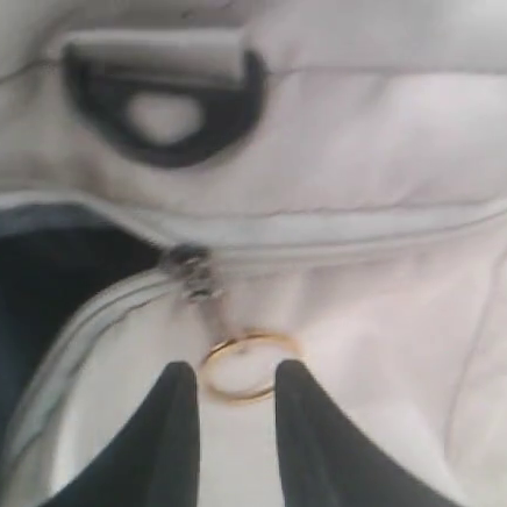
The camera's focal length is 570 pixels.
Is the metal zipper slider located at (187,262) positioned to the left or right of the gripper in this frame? left
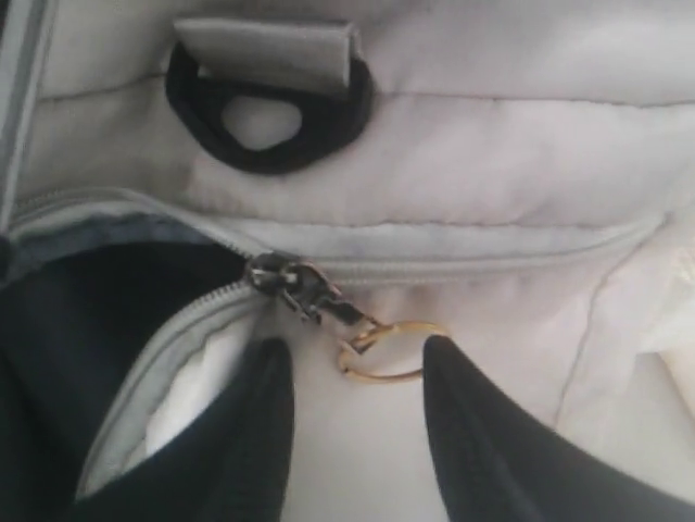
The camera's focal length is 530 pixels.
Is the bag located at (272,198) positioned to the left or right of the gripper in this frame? left
